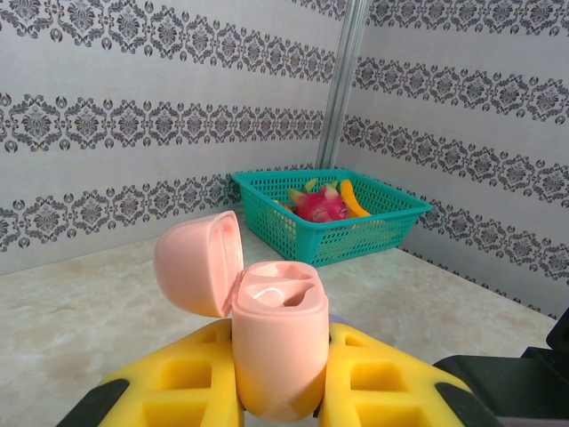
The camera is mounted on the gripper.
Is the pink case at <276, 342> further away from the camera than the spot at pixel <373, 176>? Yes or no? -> No
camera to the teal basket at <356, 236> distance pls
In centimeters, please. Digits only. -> 62.0
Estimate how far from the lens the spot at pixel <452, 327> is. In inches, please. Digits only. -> 20.4
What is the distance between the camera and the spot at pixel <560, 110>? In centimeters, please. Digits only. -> 59.3
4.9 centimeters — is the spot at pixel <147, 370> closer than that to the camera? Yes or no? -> No
